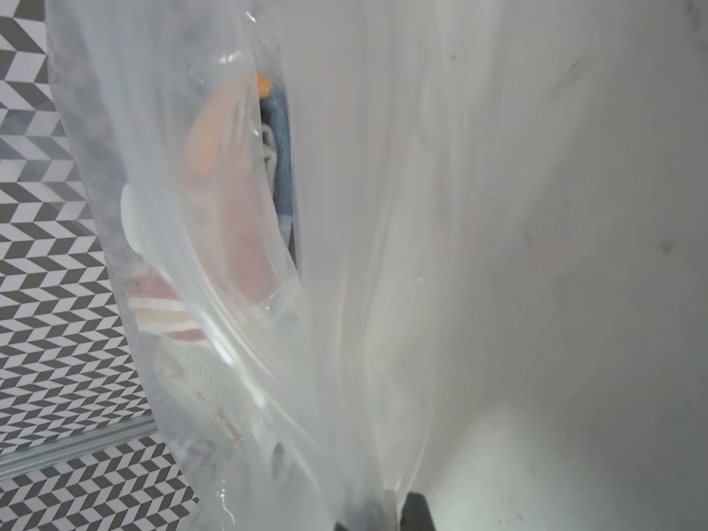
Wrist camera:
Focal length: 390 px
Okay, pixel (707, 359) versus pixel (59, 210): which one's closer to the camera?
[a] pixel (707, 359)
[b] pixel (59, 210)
a
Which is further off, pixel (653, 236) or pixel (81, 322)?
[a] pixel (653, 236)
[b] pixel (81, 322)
b
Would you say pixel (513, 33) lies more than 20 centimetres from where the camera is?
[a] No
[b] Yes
a
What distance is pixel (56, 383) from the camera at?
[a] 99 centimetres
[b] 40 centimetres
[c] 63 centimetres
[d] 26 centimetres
c
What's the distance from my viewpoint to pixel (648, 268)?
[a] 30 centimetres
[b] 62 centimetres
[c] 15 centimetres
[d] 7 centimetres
d
